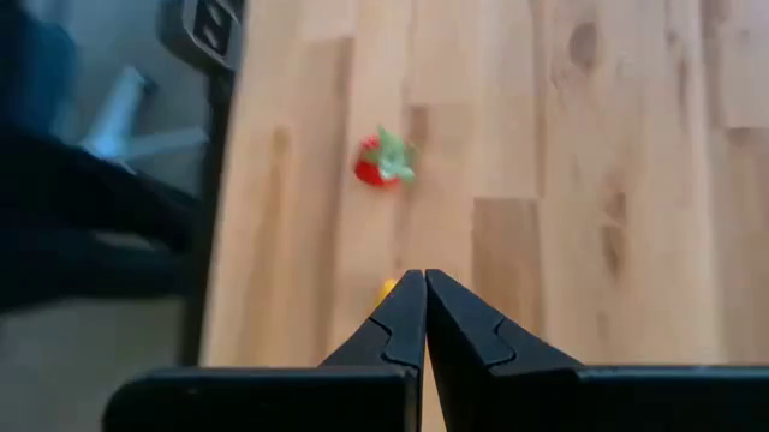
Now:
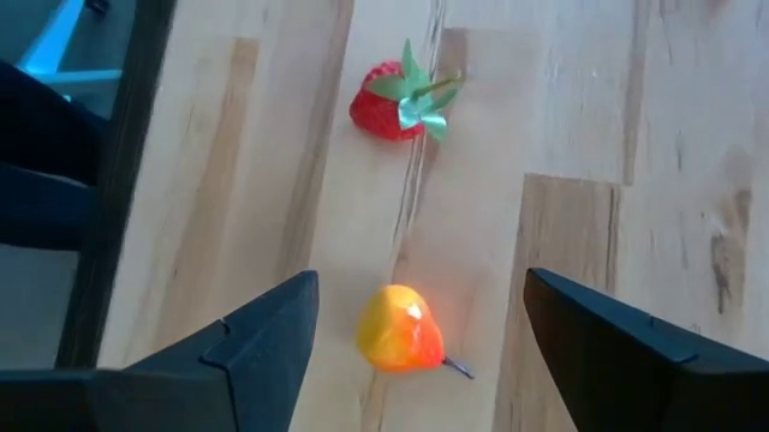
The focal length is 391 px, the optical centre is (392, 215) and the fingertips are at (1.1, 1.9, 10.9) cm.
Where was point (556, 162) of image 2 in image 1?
[493, 188]
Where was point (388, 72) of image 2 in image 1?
[371, 145]
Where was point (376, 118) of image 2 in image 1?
[368, 174]
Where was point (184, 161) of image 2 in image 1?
[248, 218]
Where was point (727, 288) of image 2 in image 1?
[617, 260]
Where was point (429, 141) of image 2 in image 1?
[405, 184]
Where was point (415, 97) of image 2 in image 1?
[391, 158]
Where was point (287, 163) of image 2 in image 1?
[316, 210]
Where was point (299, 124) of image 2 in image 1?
[321, 182]
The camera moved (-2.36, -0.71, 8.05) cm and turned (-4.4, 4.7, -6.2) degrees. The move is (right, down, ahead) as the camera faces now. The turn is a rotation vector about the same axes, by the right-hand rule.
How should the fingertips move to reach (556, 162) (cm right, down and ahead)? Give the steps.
In image 1: (493, 188)
Lens distortion: small
With the camera's turn undone = (493, 188) rotated by (4.4, -4.7, 6.2) degrees = (464, 168)
Disparity in x = 464 - 556 = -92 px
Pixels from centre = 464 - 392 = 72 px
Depth = (focal length * move right - pixels from centre * move ahead) / disparity = (391 * (-2.36) - 72 * 8.05) / (-92) = (-922.76 - 579.6) / (-92) = -1502.36 / (-92) = 16.3 cm
Right of the camera = (x - centre x) * depth / focal length = (556 - 392) * 16.3 / 391 = 6.8 cm
Down from the camera = (y - centre y) * depth / focal length = (162 - 215) * 16.3 / 391 = -2.2 cm
From the fingertips = (right, down, depth) - fingertips = (6.8, -2.2, 16.3) - (1.1, 1.9, 10.9) = (5.7, -4.1, 5.4) cm
Would closing now pinch that exact spot? no
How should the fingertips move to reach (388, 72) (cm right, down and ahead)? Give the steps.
In image 1: (371, 145)
Lens distortion: small
With the camera's turn undone = (371, 145) rotated by (4.4, -4.7, 6.2) degrees = (348, 109)
Disparity in x = 348 - 388 = -40 px
Pixels from centre = 348 - 392 = -44 px
Depth = (focal length * move right - pixels from centre * move ahead) / disparity = (391 * (-2.36) - (-44) * 8.05) / (-40) = (-922.76 - (-354.2)) / (-40) = -568.56 / (-40) = 14.2 cm
Right of the camera = (x - centre x) * depth / focal length = (388 - 392) * 14.2 / 391 = -0.1 cm
Down from the camera = (y - centre y) * depth / focal length = (72 - 215) * 14.2 / 391 = -5.2 cm
From the fingertips = (right, down, depth) - fingertips = (-0.1, -5.2, 14.2) - (1.1, 1.9, 10.9) = (-1.2, -7.1, 3.3) cm
Would closing now pinch that exact spot? no
